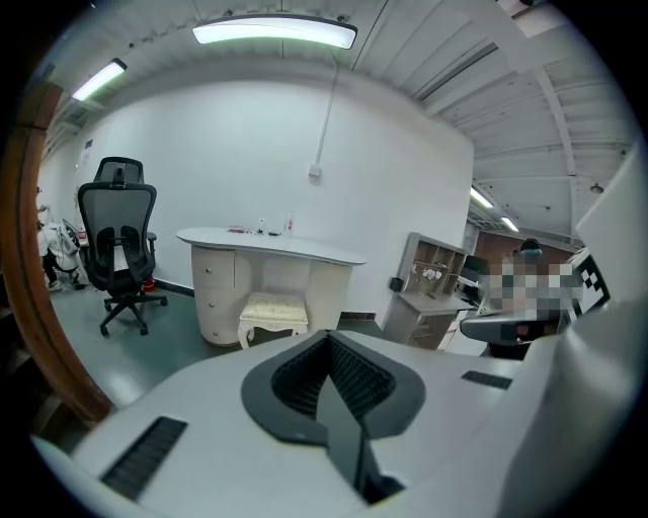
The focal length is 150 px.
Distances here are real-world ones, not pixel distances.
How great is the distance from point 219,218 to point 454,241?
8.181ft

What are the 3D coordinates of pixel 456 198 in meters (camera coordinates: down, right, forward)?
(-0.702, 1.552, 1.419)

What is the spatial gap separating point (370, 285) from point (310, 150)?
1.343 meters

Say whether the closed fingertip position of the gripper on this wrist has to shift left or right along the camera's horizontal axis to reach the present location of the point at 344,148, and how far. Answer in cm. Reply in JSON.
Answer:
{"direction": "right", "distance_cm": 15.7}

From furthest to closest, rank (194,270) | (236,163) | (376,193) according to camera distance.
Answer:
(376,193) → (236,163) → (194,270)

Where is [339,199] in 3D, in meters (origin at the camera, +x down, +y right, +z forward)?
(-0.484, 0.120, 1.221)

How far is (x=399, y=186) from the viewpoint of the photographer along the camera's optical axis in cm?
127.6

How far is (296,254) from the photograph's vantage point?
76.6 cm

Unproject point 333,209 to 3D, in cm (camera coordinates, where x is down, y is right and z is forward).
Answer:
(-39.8, 6.9, 123.2)

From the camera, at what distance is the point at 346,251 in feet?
3.704

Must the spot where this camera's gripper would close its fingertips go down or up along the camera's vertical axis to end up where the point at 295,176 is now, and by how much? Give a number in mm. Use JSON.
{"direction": "up", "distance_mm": 702}

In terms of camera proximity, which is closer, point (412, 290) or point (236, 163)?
point (236, 163)

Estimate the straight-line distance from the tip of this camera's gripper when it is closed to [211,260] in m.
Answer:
0.825

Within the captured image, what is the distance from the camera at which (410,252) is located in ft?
4.421

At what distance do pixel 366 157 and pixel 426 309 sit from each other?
1426 mm

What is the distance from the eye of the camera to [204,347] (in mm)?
781

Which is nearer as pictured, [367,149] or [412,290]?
[367,149]

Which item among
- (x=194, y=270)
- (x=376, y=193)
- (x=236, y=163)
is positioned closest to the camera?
(x=194, y=270)

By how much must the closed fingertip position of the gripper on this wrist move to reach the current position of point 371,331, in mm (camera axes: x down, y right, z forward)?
(691, 454, 1311)

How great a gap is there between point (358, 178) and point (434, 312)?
4.464ft

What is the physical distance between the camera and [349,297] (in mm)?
1469

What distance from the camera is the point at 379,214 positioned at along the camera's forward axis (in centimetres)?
130.6

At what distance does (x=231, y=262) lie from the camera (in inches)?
29.38

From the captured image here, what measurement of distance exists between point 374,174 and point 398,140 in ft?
1.579

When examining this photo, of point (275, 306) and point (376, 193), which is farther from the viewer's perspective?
point (376, 193)

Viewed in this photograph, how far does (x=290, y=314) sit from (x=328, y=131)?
1.421m

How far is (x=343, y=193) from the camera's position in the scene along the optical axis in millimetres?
1215
